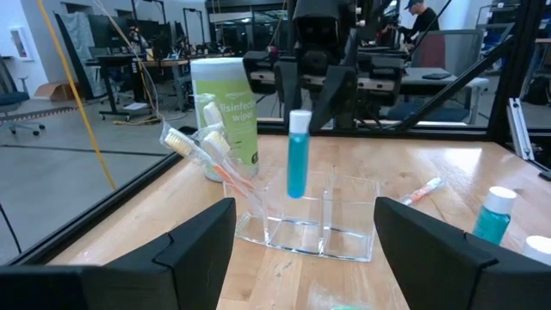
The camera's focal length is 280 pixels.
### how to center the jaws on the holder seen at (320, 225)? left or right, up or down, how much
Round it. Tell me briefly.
5cm right and 17cm down should do it.

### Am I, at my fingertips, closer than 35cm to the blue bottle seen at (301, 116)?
Yes.

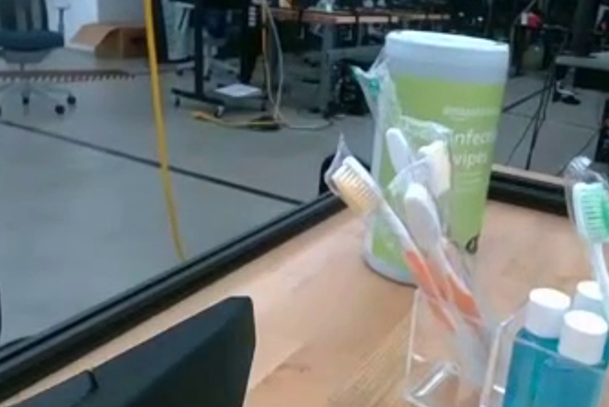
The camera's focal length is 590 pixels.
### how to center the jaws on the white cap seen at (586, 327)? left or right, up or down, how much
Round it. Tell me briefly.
9cm right and 10cm down should do it.

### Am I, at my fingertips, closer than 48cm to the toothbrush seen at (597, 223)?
Yes.

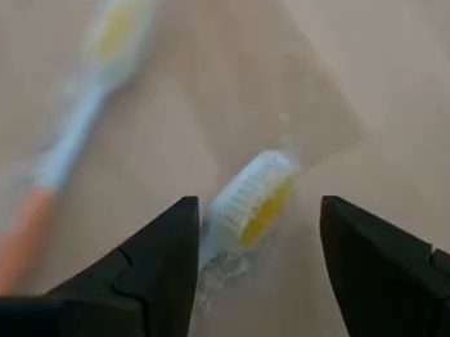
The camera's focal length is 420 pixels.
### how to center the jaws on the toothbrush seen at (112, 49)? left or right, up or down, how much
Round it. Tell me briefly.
5cm left and 4cm up should do it.

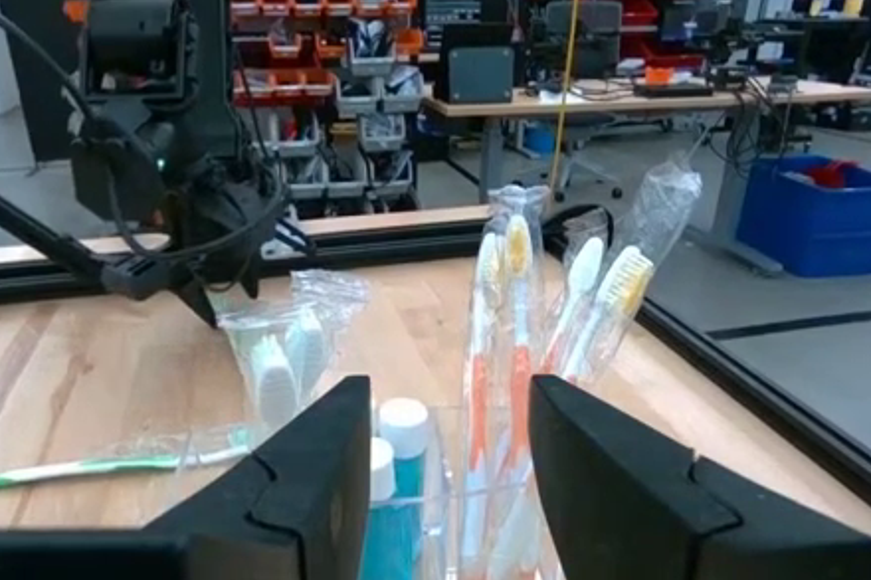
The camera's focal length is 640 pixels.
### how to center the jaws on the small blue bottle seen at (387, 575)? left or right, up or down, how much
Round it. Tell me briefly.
1cm left and 17cm down should do it.

